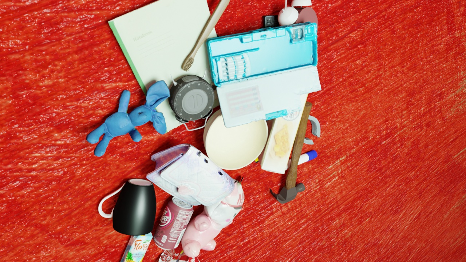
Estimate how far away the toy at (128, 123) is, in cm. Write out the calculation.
Opposite edges: (163, 81), (95, 155)
True size across the line of sight ≈ 19.2 cm
Apparent size = sqrt((163 - 95)^2 + (155 - 81)^2) = 100 px
Focal length ≈ 330 px
Depth = focal length * true size / apparent size = 330 * 19.2 / 100 = 63.4 cm
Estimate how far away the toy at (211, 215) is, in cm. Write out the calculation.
Opposite edges: (239, 181), (188, 257)
True size across the line of sight ≈ 22.2 cm
Apparent size = sqrt((239 - 188)^2 + (257 - 181)^2) = 92 px
Depth = focal length * true size / apparent size = 330 * 22.2 / 92 = 79.6 cm
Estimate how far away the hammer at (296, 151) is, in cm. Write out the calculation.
Opposite edges: (311, 104), (273, 196)
True size across the line of sight ≈ 26.2 cm
Apparent size = sqrt((311 - 273)^2 + (196 - 104)^2) = 100 px
Depth = focal length * true size / apparent size = 330 * 26.2 / 100 = 86.5 cm
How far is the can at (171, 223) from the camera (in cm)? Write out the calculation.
Opposite edges: (183, 201), (161, 248)
True size across the line of sight ≈ 12.1 cm
Apparent size = sqrt((183 - 161)^2 + (248 - 201)^2) = 52 px
Depth = focal length * true size / apparent size = 330 * 12.1 / 52 = 76.8 cm
